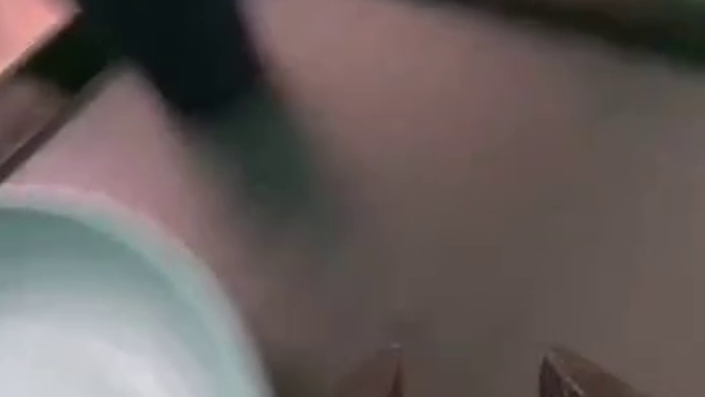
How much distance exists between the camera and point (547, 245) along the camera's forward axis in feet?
0.725

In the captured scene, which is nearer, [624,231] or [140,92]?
[624,231]

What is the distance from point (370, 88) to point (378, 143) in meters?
0.032

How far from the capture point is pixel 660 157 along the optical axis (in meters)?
0.228

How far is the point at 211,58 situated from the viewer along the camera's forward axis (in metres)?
0.281

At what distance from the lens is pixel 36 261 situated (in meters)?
0.239

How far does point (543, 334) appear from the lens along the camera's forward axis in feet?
0.655

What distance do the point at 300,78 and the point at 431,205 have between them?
98 millimetres

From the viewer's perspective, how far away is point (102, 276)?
229 millimetres

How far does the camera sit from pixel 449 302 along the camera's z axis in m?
0.219

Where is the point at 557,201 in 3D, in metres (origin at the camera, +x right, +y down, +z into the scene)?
(0.075, 0.001, 0.230)

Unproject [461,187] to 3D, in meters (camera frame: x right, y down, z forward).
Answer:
(0.042, -0.004, 0.245)

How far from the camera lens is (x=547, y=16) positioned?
27.6cm

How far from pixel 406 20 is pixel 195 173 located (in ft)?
0.389

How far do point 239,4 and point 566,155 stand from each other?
0.490 feet

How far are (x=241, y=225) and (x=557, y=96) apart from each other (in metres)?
0.137

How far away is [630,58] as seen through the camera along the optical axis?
25.8cm

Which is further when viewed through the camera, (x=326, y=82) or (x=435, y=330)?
(x=326, y=82)

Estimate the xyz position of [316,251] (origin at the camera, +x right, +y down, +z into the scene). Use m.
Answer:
(-0.013, 0.020, 0.246)

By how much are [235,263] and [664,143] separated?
0.169m
